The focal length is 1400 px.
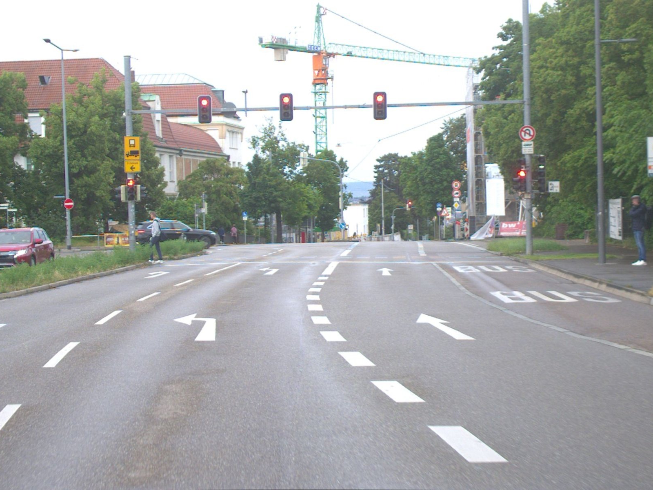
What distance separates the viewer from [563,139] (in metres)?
59.8

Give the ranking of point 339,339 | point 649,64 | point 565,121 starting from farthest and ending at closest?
point 565,121 > point 649,64 > point 339,339

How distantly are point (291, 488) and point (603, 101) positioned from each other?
43247 millimetres

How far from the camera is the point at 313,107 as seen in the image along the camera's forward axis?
53.0 m

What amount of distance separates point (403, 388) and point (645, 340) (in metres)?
6.01

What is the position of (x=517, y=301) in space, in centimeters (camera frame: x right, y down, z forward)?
(357, 105, 2619)

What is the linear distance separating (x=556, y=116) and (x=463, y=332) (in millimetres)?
37377

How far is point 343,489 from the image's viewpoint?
7.98 metres

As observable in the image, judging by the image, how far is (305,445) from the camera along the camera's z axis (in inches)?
369

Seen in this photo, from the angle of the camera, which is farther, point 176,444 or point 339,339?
point 339,339

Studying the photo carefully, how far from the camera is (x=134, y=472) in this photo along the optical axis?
8.46 meters

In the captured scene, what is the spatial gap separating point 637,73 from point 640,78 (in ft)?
0.78

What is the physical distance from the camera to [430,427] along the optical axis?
1027 cm

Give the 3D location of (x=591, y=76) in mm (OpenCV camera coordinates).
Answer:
(10775, -6809, 56874)

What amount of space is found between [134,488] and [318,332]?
36.2 feet

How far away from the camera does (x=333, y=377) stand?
13606 mm

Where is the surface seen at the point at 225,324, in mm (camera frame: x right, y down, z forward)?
(-1451, 1137, 20041)

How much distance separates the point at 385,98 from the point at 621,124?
889 cm

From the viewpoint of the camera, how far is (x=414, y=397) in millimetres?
11941

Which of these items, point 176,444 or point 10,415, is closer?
point 176,444

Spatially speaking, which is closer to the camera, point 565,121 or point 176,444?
point 176,444

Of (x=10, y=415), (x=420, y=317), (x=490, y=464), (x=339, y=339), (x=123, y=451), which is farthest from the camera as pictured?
(x=420, y=317)

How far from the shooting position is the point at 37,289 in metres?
31.1
